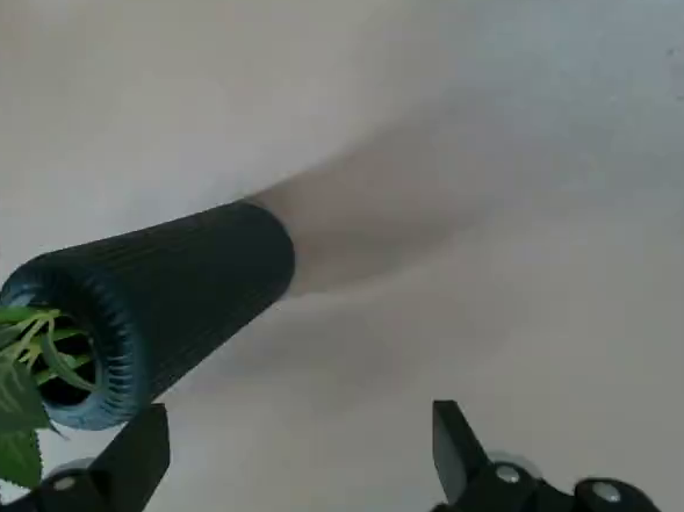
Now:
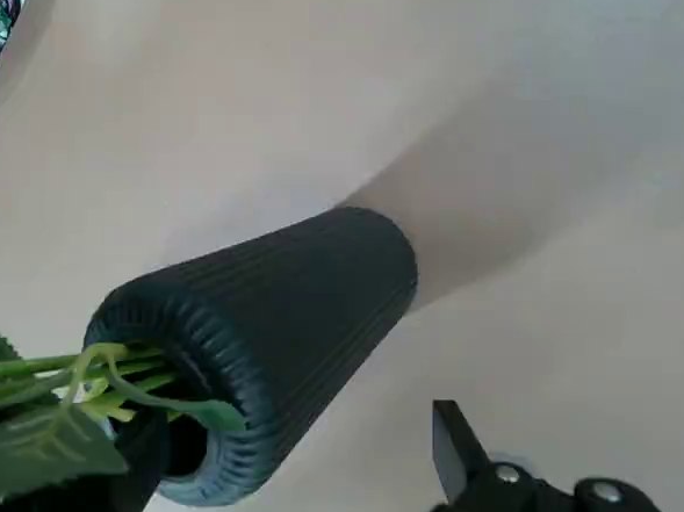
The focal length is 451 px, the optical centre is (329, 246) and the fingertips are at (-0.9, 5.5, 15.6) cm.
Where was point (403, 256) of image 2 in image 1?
[283, 254]
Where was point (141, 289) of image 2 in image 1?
[54, 262]
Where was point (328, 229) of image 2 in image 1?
[218, 224]
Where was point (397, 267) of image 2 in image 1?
[276, 264]
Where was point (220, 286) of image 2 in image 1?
[117, 266]
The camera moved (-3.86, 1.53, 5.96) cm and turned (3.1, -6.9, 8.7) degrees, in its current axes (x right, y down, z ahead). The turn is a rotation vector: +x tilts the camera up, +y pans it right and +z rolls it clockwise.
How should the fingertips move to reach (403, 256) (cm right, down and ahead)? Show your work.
Same point in image 1: (283, 254)
Lens distortion: small
With the camera's turn undone = (283, 254) rotated by (-3.1, 6.9, -8.7) degrees = (341, 281)
Disparity in x = 341 - 403 = -62 px
Pixels from centre = 341 - 329 = 12 px
Depth = (focal length × move right - pixels from centre × move ahead) / disparity = (451 × (-3.86) - 12 × 5.96) / (-62) = (-1740.86 - 71.52) / (-62) = -1812.38 / (-62) = 29.2 cm
Right of the camera = (x - centre x) × depth / focal length = (403 - 329) × 29.2 / 451 = 4.8 cm
Down from the camera = (y - centre y) × depth / focal length = (256 - 246) × 29.2 / 451 = 0.6 cm
Offset = (right, down, depth) - fingertips = (4.8, 0.6, 29.2) - (-0.9, 5.5, 15.6) = (5.7, -4.9, 13.6) cm
If I closed now, would that point be between the fingertips? no
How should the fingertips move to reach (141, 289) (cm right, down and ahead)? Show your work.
Same point in image 1: (54, 262)
Lens distortion: too large to triangulate
Depth by eye ≈ 16.2 cm
Right of the camera = (x - centre x) × depth / focal length = (141 - 329) × 16.2 / 451 = -6.8 cm
Down from the camera = (y - centre y) × depth / focal length = (289 - 246) × 16.2 / 451 = 1.5 cm
Offset = (right, down, depth) - fingertips = (-6.8, 1.5, 16.2) - (-0.9, 5.5, 15.6) = (-5.9, -4.0, 0.6) cm
If I closed now, would that point be between the fingertips? no
